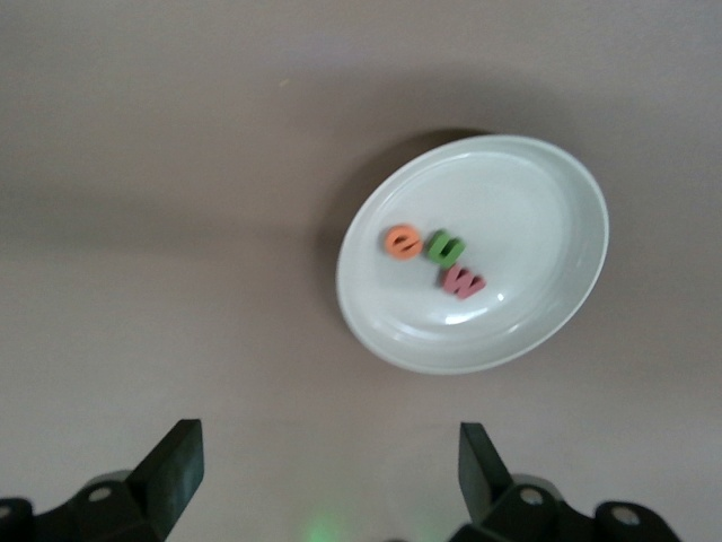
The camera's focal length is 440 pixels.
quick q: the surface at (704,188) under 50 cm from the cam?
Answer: Yep
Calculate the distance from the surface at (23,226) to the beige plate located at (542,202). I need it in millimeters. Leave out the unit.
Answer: 359
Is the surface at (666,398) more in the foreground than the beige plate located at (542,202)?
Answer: Nope
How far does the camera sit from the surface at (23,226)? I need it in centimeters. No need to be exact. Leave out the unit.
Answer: 29
